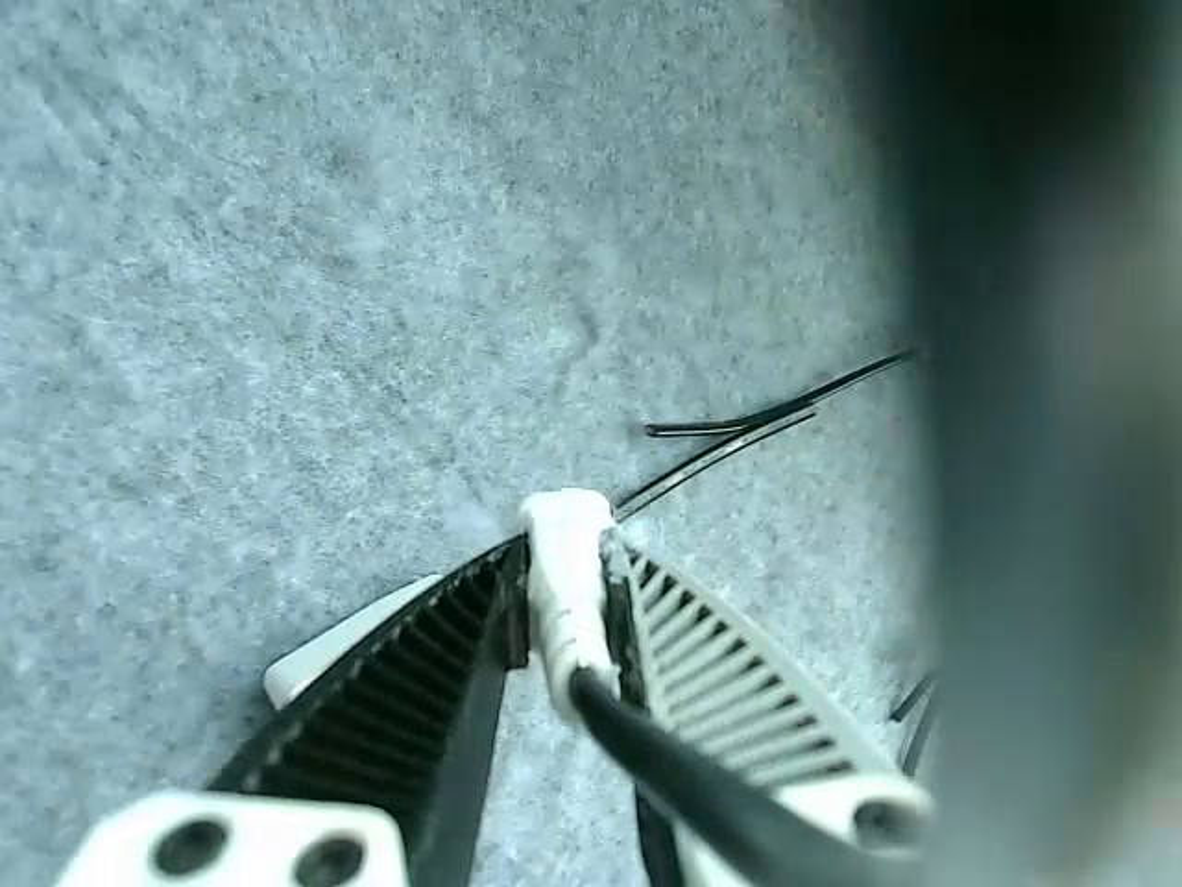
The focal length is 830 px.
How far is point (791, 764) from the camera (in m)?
0.09
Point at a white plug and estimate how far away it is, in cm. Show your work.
Position in the image: (567, 522)
Opposite edges: (531, 608), (605, 602)
Size in the image = √((605 - 531)² + (608 - 602)²) = 74 px
Real size ≈ 1.1 cm
Distance = focal length × real size / size in the image = 830 × 1.1 / 74 = 12.3 cm
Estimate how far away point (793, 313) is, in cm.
29.5
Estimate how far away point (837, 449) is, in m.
0.32
